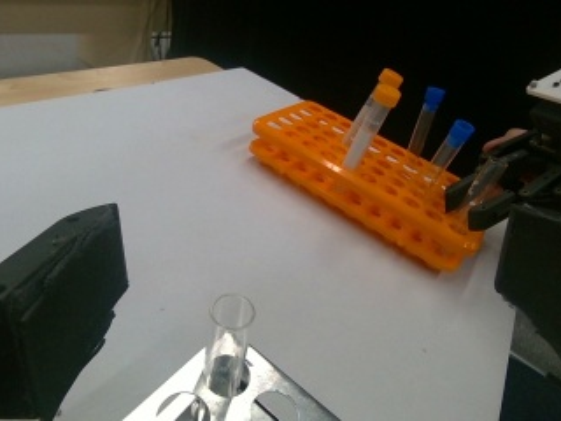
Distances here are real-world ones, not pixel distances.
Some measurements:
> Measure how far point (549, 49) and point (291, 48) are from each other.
~74.1 cm
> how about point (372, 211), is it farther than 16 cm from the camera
yep
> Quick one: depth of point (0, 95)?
~42.4 cm
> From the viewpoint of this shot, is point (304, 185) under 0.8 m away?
yep
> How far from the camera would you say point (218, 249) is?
~30.4 cm
